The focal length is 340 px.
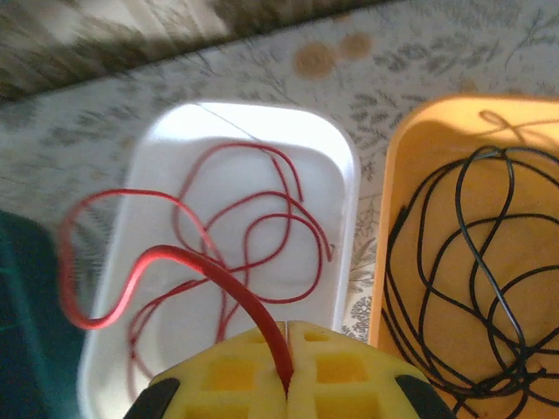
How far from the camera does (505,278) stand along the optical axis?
25.3cm

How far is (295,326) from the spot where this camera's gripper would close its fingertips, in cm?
1.1

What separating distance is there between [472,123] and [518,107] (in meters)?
0.029

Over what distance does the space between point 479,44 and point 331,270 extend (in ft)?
0.777

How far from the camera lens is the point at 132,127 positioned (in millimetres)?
328

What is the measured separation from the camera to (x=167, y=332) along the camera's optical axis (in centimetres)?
28.2

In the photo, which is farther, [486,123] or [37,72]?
[37,72]

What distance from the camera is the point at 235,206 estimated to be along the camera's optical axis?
0.294 meters

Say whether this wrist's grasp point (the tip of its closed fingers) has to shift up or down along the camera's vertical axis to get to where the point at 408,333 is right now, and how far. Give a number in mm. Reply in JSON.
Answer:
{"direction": "down", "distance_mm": 57}

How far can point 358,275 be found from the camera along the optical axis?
0.273 meters

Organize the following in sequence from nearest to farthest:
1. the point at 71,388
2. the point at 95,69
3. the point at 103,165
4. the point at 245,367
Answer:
the point at 245,367
the point at 71,388
the point at 103,165
the point at 95,69

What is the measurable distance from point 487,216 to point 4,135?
1.511ft

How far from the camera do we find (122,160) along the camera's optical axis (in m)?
0.322

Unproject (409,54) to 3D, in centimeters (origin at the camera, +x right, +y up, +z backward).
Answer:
(11.4, 13.9, -30.4)

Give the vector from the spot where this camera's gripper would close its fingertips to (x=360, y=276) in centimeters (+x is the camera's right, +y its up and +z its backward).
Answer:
(6.1, -1.8, -17.9)

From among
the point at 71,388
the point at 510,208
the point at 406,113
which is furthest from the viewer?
the point at 406,113

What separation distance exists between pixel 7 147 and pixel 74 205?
10.6 centimetres

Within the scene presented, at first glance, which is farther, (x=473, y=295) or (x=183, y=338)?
(x=183, y=338)

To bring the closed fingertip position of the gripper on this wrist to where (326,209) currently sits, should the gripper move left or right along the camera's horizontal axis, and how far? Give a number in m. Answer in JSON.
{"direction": "right", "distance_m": 0.035}

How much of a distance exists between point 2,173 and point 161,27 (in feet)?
0.708

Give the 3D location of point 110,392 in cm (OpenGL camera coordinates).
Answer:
(-11.9, -12.7, -23.3)

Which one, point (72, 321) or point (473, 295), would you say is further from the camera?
point (72, 321)

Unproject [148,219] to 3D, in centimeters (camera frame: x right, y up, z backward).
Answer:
(-10.6, -0.8, -27.2)

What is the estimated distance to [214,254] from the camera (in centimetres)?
28.9

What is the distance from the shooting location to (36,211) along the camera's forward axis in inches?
12.75

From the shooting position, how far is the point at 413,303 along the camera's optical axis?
259mm

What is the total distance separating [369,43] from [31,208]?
0.356m
